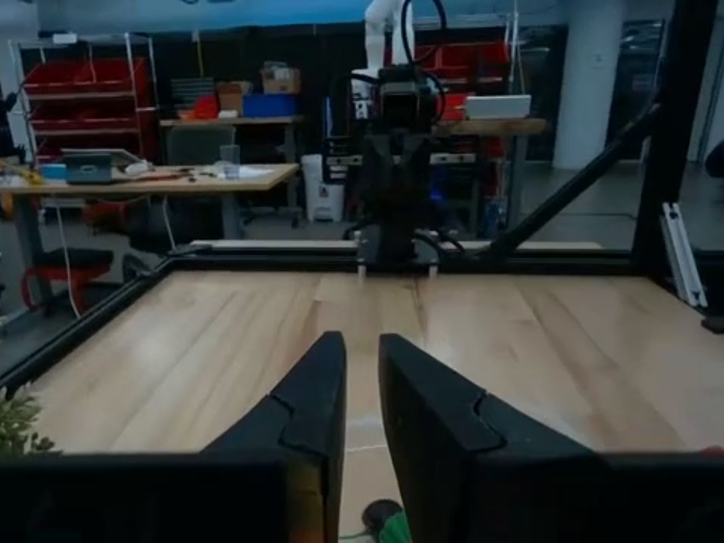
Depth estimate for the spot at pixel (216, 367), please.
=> About 48.5 centimetres
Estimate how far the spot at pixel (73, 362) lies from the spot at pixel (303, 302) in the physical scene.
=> About 28.3 centimetres
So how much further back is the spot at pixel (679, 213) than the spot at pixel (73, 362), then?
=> About 21.7 centimetres
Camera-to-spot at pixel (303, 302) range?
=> About 64.9 centimetres
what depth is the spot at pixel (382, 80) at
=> About 59.8 centimetres
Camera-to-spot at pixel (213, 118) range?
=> About 400.1 centimetres
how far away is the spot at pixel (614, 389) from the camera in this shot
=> About 46.1 centimetres
